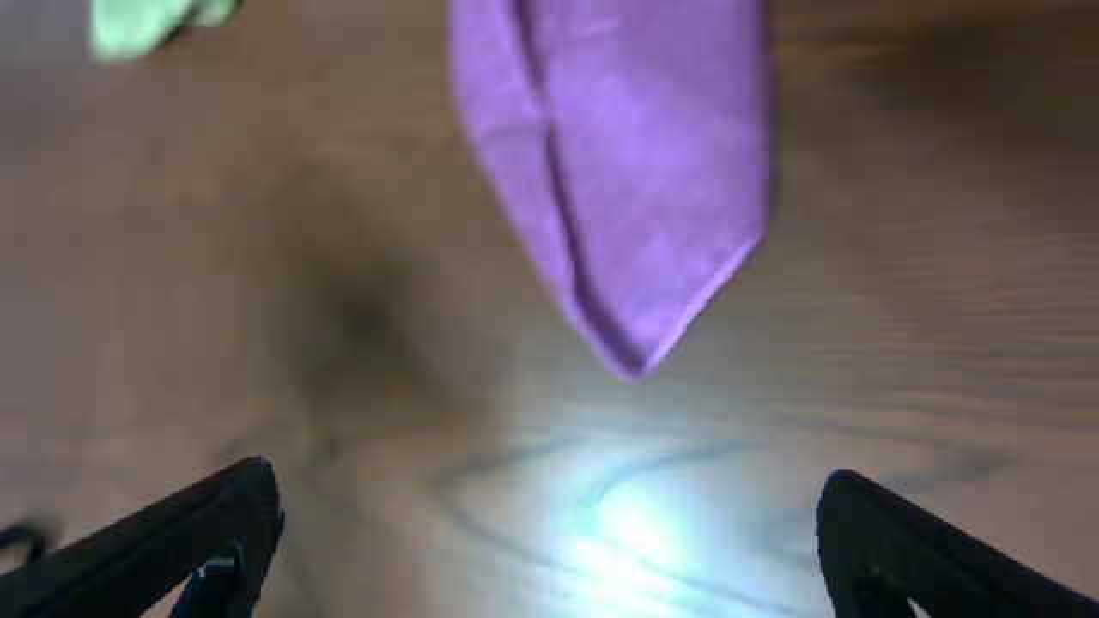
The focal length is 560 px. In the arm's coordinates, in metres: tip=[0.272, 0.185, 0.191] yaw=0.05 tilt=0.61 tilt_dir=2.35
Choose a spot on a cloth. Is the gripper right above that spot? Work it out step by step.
Cloth: pixel (627, 157)
Where the gripper would land: (718, 382)
Gap right in the picture ≈ -0.044 m
Gap up in the picture ≈ 0.116 m
Picture right, in the arm's axes = (cos(yaw), sin(yaw)) = (cos(0.05), sin(0.05)) = (0.999, 0.050)
Picture up, in the arm's axes = (-sin(yaw), cos(yaw)) = (-0.050, 0.999)
Move = gap right × picture right + gap up × picture up = -0.044 × (0.999, 0.050) + 0.116 × (-0.050, 0.999) = (-0.050, 0.114) m
Goal = tip + move = (0.272, 0.185) + (-0.050, 0.114) = (0.222, 0.299) m
Distance to move = √((-0.050)² + 0.114²) = 0.124 m
Lined up (within 0.02 m)? 0.124 ≥ 0.02, so no
